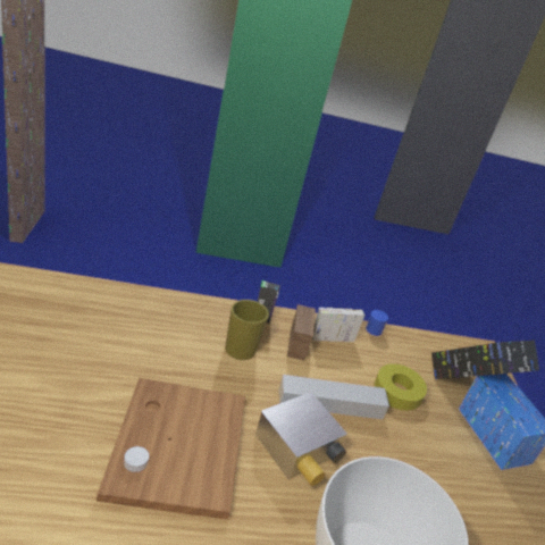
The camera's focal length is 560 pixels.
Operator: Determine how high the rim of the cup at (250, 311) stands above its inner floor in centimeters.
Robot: Roughly 6.5 centimeters.
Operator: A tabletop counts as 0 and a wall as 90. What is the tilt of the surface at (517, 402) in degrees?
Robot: Roughly 0 degrees.
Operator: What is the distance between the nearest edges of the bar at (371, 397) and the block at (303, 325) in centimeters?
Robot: Roughly 6.0 centimeters.
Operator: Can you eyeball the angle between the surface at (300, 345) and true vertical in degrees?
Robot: Roughly 0 degrees.
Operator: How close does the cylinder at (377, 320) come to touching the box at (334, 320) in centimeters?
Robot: Roughly 3.4 centimeters.
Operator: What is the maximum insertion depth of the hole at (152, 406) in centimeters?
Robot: Roughly 0.5 centimeters.
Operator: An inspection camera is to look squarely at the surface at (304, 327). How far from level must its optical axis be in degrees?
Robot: Roughly 89 degrees.
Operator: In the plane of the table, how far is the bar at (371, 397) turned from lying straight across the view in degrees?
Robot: Roughly 0 degrees.
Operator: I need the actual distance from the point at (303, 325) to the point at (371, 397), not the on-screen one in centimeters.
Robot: Roughly 13.7 centimeters.
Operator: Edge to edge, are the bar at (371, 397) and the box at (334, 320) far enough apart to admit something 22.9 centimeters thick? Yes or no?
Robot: No.
